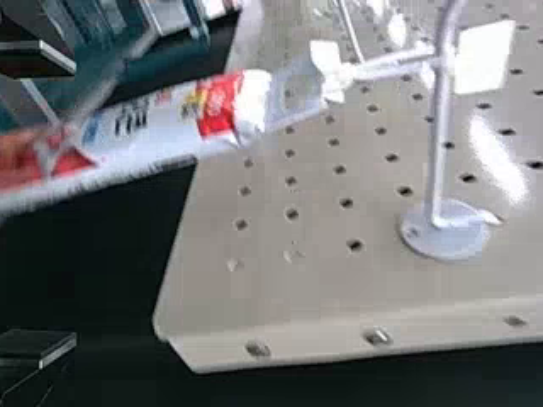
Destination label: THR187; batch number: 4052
Question: How do the spot at (x=131, y=245) and the pegboard at (x=309, y=294) compare, which is closer to the camera?
Answer: The pegboard at (x=309, y=294)

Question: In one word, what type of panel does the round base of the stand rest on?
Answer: Pegboard

Question: Which object has the greater depth, the spot at (x=50, y=175) or the spot at (x=258, y=51)?
Answer: The spot at (x=258, y=51)

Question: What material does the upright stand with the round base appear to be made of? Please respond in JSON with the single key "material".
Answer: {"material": "metal"}

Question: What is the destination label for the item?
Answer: The destination label is THR187.

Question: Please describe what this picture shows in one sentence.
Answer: A white and red package with dark lettering is close to a white metal stand on a pale perforated panel, with dark areas around the panel.

